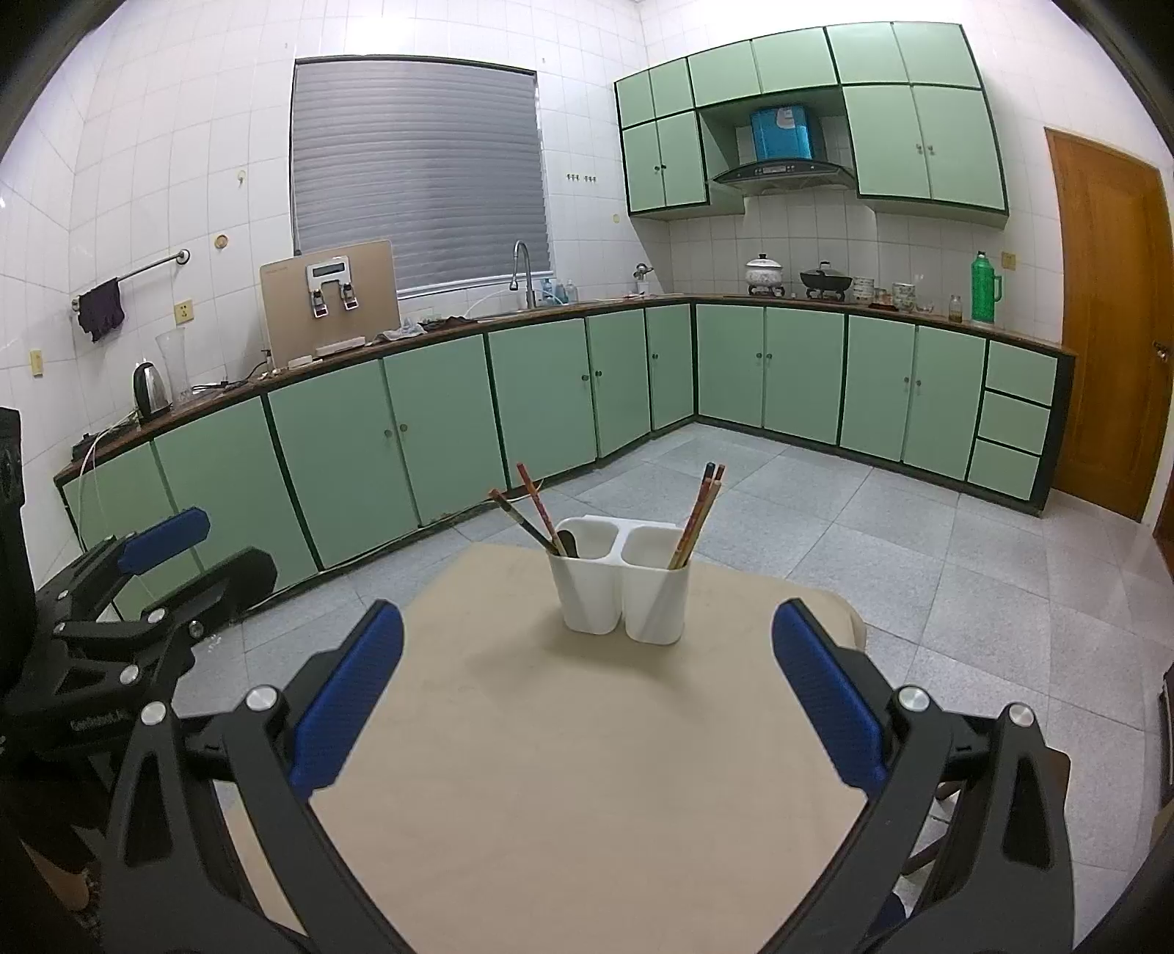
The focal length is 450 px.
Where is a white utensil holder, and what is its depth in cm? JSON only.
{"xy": [617, 577], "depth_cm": 45.1}
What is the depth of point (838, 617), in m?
0.478
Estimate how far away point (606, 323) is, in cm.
203.8
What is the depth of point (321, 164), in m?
1.384
